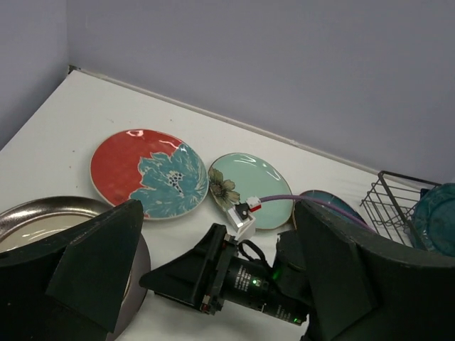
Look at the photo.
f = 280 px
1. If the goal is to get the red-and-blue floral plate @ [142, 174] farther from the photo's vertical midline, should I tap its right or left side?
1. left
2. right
2
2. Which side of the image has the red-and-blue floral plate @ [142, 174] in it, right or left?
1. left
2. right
1
